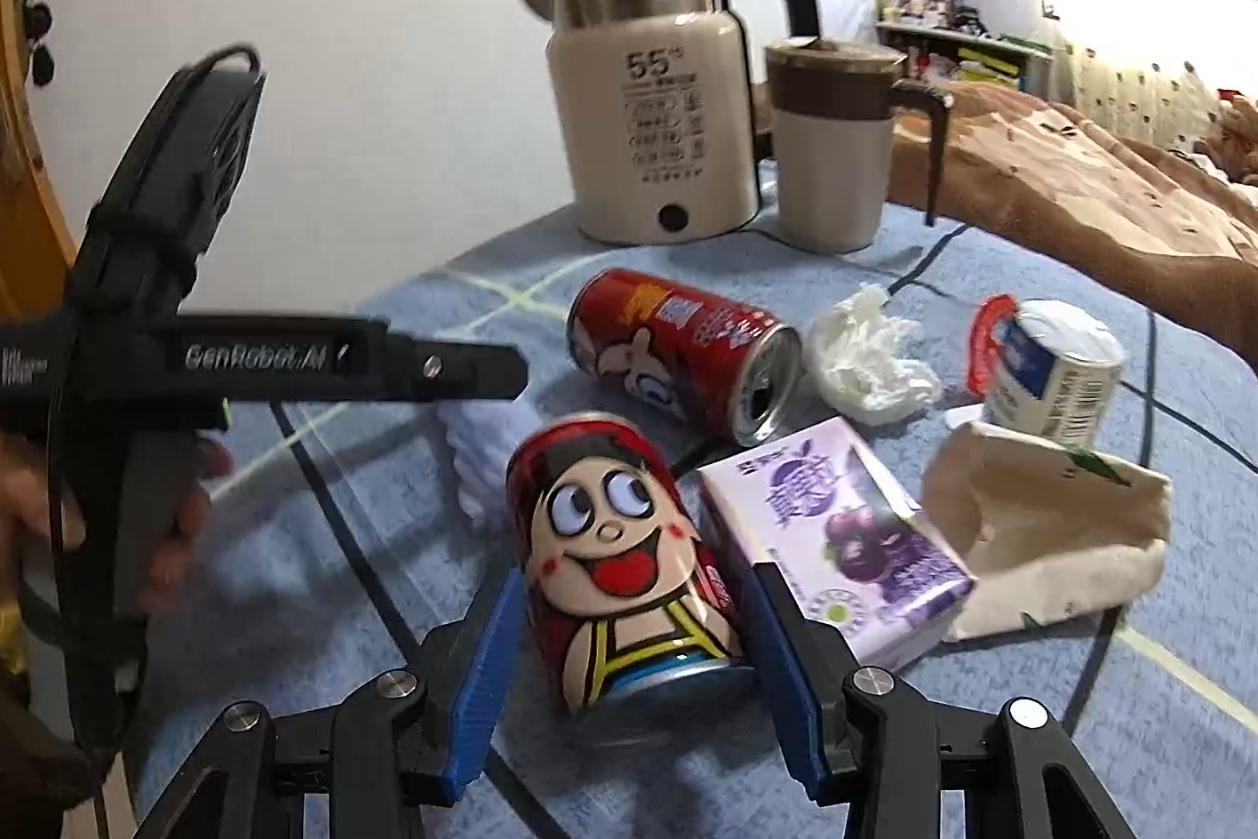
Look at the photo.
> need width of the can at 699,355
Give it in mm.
47 millimetres.
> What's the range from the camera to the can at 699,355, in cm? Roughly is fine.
18 centimetres.
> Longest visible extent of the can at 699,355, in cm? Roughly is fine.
9 centimetres.
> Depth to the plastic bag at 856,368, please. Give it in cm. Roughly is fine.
19 centimetres.
